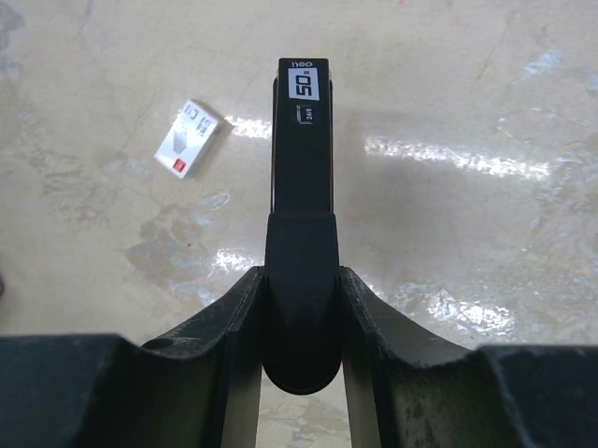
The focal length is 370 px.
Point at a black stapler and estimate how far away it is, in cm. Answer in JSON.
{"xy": [301, 168], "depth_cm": 14.8}
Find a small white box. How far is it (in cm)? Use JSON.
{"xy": [188, 139], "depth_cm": 27.8}
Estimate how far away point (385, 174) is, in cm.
26.4
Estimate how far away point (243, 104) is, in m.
0.281
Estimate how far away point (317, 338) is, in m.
0.126
